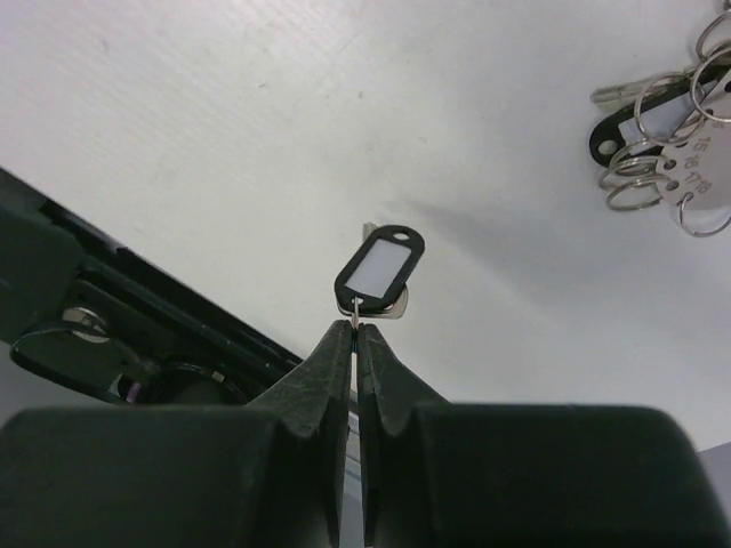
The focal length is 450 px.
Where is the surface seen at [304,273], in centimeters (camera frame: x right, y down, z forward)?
(-3.0, 0.0, 23.0)

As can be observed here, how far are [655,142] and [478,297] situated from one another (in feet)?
0.325

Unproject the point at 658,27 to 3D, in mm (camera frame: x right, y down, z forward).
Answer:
(94, -78, 142)

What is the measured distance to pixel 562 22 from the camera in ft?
0.475

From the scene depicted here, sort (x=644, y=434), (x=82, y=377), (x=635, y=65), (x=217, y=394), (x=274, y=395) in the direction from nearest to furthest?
(x=644, y=434), (x=274, y=395), (x=635, y=65), (x=217, y=394), (x=82, y=377)

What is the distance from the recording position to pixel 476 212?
0.634ft

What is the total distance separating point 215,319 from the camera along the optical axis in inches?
10.48

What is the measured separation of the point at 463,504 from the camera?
2.9 cm

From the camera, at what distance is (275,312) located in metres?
0.251

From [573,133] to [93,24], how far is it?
0.186 meters

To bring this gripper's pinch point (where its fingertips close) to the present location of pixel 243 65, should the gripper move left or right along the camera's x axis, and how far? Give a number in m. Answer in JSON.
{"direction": "left", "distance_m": 0.042}

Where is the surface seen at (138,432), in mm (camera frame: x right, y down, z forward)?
(-16, 11, 32)

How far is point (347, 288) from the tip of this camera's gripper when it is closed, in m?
0.014

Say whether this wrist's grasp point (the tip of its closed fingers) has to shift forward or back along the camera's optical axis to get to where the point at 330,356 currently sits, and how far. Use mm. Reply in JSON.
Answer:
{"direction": "back", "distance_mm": 43}

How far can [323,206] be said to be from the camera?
0.204 meters

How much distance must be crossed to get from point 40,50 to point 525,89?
190mm

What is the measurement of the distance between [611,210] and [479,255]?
0.186 feet

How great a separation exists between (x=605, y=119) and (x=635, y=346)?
124mm

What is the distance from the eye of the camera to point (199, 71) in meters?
0.174

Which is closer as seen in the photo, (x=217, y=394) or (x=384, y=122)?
(x=384, y=122)

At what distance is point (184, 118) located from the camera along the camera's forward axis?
187 mm

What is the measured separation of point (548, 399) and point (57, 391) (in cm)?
35.8

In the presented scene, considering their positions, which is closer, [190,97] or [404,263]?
[404,263]

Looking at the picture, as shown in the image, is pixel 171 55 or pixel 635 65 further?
pixel 171 55

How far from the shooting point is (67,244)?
0.246m

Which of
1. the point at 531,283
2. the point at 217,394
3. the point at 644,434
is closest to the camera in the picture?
the point at 644,434

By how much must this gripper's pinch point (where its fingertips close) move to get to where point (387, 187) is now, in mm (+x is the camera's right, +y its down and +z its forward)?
(13, -55, 43)
